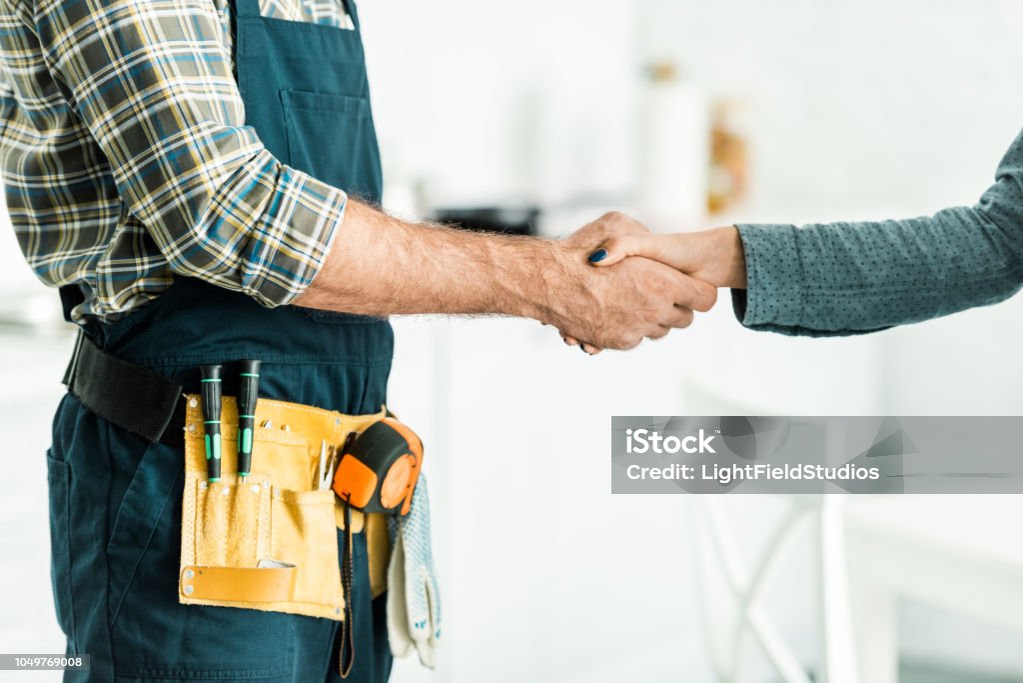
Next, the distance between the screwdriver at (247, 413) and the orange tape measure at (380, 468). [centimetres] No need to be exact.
14 centimetres
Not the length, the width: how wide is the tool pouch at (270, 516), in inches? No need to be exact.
7 inches
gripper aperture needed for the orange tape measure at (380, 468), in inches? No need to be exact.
3 inches
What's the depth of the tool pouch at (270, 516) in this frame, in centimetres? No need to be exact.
138 centimetres
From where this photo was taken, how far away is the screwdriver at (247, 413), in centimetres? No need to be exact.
135 centimetres
